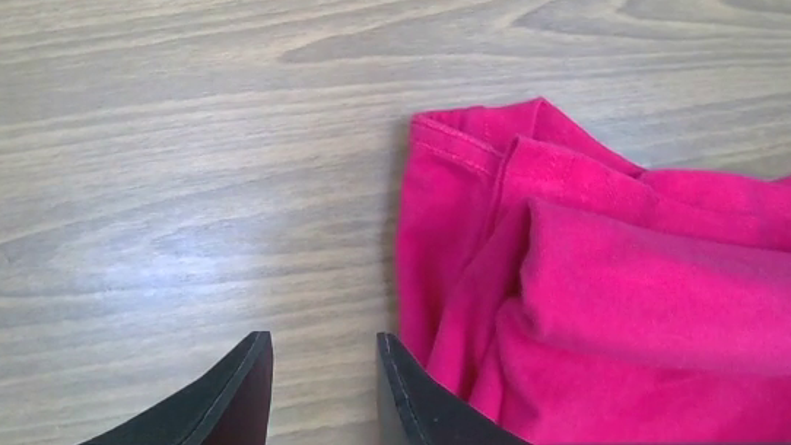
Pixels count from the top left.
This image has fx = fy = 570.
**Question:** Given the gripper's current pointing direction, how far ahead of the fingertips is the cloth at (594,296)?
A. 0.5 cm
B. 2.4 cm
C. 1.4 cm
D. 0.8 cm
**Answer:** B

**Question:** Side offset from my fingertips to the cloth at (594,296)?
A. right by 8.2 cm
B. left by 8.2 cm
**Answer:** A

